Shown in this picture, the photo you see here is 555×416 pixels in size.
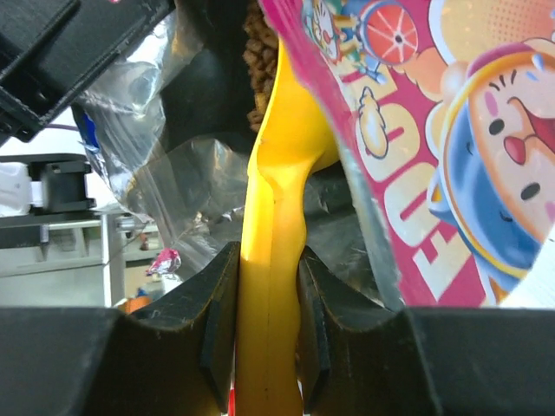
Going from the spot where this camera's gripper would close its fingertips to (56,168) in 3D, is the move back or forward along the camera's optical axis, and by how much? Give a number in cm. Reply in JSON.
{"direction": "forward", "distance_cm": 29.1}

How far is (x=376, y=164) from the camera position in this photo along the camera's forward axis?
4.70 inches

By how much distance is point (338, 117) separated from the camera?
12.1 cm

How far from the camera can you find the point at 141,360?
4.1 cm

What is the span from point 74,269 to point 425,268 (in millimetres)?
3583

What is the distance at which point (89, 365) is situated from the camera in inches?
1.18

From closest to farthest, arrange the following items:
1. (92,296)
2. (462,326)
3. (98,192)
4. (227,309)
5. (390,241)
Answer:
1. (462,326)
2. (227,309)
3. (390,241)
4. (98,192)
5. (92,296)

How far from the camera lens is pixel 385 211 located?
4.65 inches

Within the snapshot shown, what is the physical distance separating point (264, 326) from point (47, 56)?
0.473ft

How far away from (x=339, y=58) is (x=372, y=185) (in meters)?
0.049

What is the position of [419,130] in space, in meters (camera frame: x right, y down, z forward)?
(0.051, -0.027, 0.121)

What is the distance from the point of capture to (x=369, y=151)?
0.120m

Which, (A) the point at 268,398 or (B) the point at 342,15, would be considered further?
(B) the point at 342,15

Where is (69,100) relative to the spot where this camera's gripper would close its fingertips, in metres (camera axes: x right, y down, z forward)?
(-0.090, -0.067, 0.004)

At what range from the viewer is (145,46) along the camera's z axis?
0.532 feet

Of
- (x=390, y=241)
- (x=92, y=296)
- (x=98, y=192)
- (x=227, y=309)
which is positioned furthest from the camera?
(x=92, y=296)

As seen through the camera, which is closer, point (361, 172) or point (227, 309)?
point (227, 309)

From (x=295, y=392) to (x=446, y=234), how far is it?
0.240ft

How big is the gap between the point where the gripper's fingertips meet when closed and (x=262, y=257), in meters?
0.032

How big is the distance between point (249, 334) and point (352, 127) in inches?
3.06

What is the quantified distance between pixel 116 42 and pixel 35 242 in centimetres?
96.4

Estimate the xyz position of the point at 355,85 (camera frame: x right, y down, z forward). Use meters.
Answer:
(0.029, -0.044, 0.124)

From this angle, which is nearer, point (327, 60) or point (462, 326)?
point (462, 326)

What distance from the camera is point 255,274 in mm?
116

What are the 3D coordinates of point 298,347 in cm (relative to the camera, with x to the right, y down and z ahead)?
(0.7, 4.6, 11.0)

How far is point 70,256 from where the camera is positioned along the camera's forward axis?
3090 millimetres

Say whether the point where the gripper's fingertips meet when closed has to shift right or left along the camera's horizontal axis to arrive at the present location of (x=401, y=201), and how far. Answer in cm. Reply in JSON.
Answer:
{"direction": "right", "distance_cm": 4.7}
